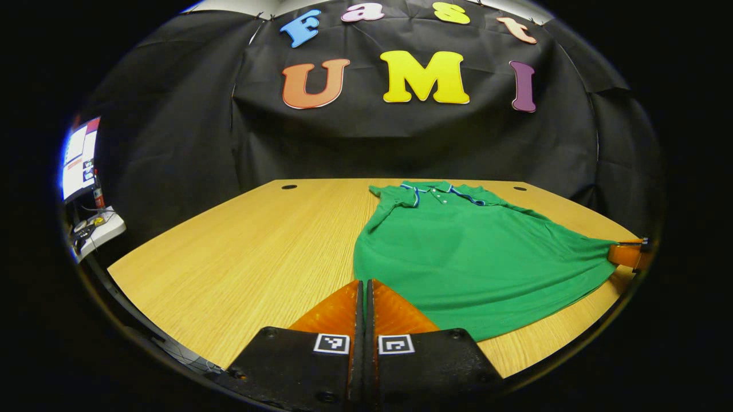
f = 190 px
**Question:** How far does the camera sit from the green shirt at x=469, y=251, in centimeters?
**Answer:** 22.1 cm

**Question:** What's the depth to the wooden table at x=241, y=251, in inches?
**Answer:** 9.0 in

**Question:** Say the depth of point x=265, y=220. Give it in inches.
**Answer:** 13.0 in

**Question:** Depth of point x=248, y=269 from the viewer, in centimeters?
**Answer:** 19.4 cm

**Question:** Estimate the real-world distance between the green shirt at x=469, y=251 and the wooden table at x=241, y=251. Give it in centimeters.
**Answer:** 33.8 cm

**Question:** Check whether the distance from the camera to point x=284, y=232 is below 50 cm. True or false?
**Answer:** True

